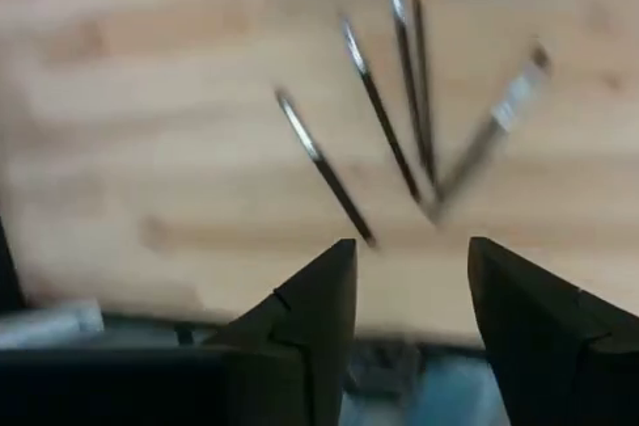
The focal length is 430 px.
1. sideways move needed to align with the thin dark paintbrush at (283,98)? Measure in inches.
3.4 inches left
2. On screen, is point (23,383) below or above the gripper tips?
Below
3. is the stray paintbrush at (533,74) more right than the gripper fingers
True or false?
True
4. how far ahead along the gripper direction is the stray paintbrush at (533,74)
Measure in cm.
~18.4 centimetres
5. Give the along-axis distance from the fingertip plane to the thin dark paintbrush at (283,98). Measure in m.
~0.235 metres
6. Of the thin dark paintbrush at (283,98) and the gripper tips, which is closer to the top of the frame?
The thin dark paintbrush at (283,98)
